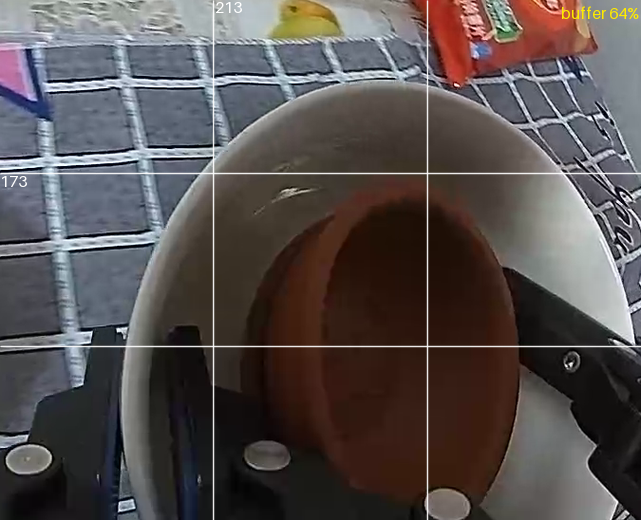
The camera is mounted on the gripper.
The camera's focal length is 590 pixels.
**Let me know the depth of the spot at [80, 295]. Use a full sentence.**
Seen from the camera, the spot at [80, 295] lies at a depth of 21.6 centimetres.

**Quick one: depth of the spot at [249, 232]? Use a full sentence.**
The depth of the spot at [249, 232] is 12.0 centimetres.

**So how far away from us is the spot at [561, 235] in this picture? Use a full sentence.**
The estimated depth of the spot at [561, 235] from the camera is 14.4 centimetres.

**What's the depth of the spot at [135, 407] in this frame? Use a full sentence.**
In this image, the depth of the spot at [135, 407] is roughly 8.6 centimetres.

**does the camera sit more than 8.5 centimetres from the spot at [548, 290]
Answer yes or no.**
Yes.

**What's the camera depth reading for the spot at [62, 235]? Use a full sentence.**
The z-distance from the camera to the spot at [62, 235] is 22.1 centimetres.

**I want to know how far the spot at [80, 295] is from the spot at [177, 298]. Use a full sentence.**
As the crow flies, the spot at [80, 295] to the spot at [177, 298] is 13.7 centimetres.

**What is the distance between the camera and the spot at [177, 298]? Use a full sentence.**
Looking through the camera, the spot at [177, 298] is about 9.8 centimetres away.

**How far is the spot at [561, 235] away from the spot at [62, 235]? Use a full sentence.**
The segment joining the spot at [561, 235] and the spot at [62, 235] has a length of 18.5 centimetres.

